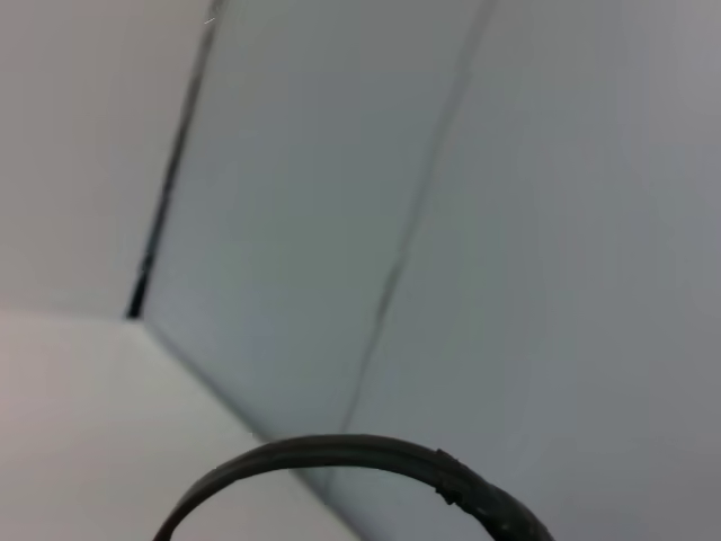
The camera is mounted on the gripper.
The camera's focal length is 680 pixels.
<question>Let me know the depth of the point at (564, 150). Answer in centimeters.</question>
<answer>About 45.3 centimeters from the camera.</answer>
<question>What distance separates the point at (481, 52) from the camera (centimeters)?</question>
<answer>I'd say 51.0 centimeters.</answer>
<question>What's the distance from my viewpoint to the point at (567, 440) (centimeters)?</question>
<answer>Approximately 43.6 centimeters.</answer>
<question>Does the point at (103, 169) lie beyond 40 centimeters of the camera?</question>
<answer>Yes</answer>
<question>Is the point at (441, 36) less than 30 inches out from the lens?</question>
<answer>Yes</answer>
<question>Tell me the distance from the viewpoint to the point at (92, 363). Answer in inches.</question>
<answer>I'd say 27.6 inches.</answer>
